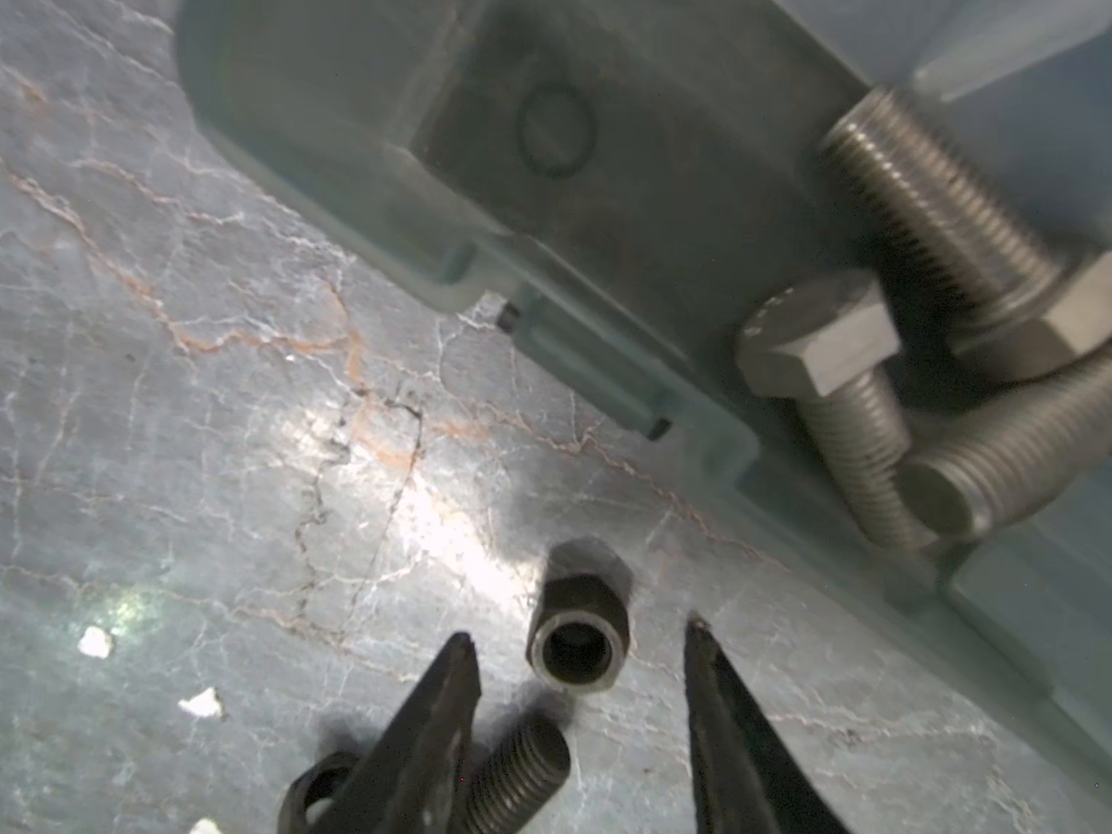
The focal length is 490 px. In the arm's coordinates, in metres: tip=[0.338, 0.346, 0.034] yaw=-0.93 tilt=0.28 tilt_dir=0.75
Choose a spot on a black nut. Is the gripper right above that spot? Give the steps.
Black nut: at (579, 639)
Where the gripper would land: (591, 629)
Gap right in the picture ~ -0.003 m
Gap up in the picture ~ -0.007 m
Picture right, in the arm's axes = (cos(yaw), sin(yaw)) = (cos(-0.93), sin(-0.93)) = (0.598, -0.802)
Picture up, in the arm's axes = (-sin(yaw), cos(yaw)) = (0.802, 0.598)
Move = gap right * picture right + gap up * picture up = -0.003 * (0.598, -0.802) + (-0.007) * (0.802, 0.598) = (-0.007, -0.002) m
New position = tip + move = (0.338, 0.346) + (-0.007, -0.002) = (0.331, 0.344) m
Length of the move = sqrt((-0.007)**2 + (-0.002)**2) = 0.007 m
Lined up (within 0.02 m)? 0.007 < 0.02, so yes
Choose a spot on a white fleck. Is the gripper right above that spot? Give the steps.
White fleck: at (96, 642)
Where the gripper would land: (591, 629)
Gap right in the picture ~ -0.124 m
Gap up in the picture ~ -0.014 m
Picture right, in the arm's axes = (cos(yaw), sin(yaw)) = (cos(-0.93), sin(-0.93)) = (0.598, -0.802)
Picture up, in the arm's axes = (-sin(yaw), cos(yaw)) = (0.802, 0.598)
Move = gap right * picture right + gap up * picture up = -0.124 * (0.598, -0.802) + (-0.014) * (0.802, 0.598) = (-0.085, 0.091) m
New position = tip + move = (0.338, 0.346) + (-0.085, 0.091) = (0.253, 0.437) m
Length of the move = sqrt((-0.085)**2 + 0.091**2) = 0.125 m
Lined up (within 0.02 m)? 0.125 >= 0.02, so no
